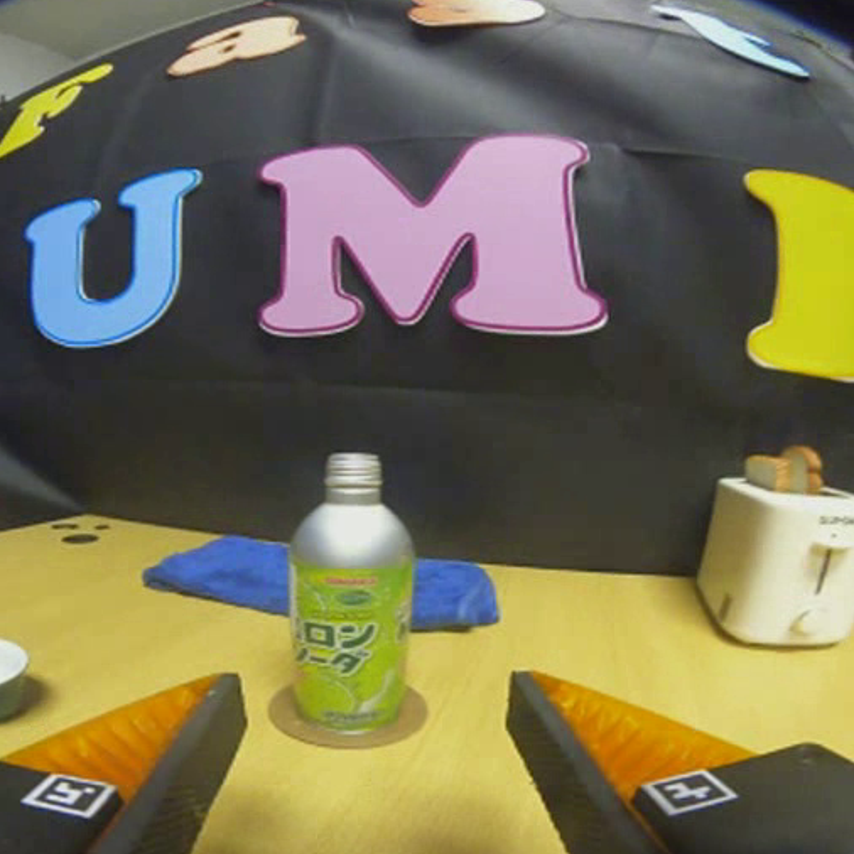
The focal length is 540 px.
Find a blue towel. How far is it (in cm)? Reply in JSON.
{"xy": [232, 572], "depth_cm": 52.3}
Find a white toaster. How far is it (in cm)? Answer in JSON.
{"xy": [795, 544], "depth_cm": 33.0}
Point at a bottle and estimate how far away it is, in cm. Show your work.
Location: (351, 552)
Opposite edges: (291, 592), (412, 592)
Apparent size = 412 - 291 = 121 px
Actual size: about 6.3 cm
Depth = focal length * actual size / apparent size = 540 * 6.3 / 121 = 28.1 cm
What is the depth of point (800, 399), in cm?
44.3
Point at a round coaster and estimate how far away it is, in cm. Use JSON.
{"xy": [284, 716], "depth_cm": 29.7}
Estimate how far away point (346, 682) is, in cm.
27.3
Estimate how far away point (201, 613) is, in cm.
46.5
